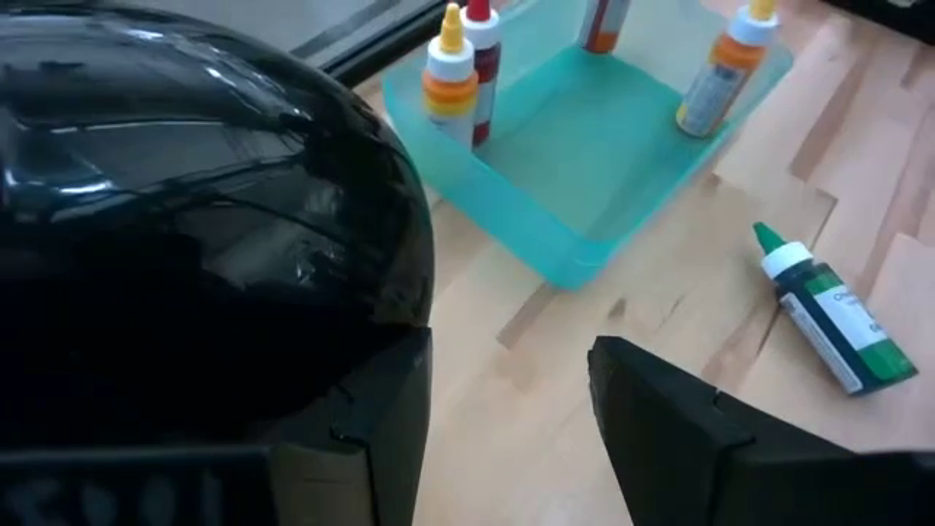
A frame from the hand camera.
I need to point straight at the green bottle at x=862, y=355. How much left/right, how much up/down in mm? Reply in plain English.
The alignment correction needed for the green bottle in the gripper's frame is 208 millimeters right and 80 millimeters down.

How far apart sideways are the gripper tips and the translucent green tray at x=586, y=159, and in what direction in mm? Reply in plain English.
The sideways correction needed to align the end effector with the translucent green tray is 78 millimeters right.

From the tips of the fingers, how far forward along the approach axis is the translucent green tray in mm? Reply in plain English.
The forward offset of the translucent green tray from the gripper's fingertips along the approach axis is 277 millimeters.

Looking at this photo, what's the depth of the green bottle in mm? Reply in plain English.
The camera is separated from the green bottle by 262 millimeters.

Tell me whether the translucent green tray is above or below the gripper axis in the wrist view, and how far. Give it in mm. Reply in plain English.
The TCP, moving up or down in the tool frame to center on the translucent green tray, needs to go 9 millimeters up.

